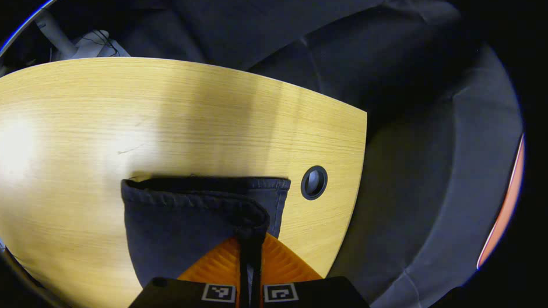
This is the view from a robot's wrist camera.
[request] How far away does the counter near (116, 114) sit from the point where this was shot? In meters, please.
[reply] Looks like 0.13 meters.
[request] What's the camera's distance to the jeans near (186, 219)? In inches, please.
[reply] 6 inches from the camera.
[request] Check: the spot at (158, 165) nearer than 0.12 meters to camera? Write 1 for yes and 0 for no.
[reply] 0
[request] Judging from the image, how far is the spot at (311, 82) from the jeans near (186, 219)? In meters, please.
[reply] 0.47 meters
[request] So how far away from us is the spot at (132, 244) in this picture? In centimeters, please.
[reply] Around 12 centimeters.
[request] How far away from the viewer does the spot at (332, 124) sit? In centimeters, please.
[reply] It's roughly 28 centimeters from the lens.
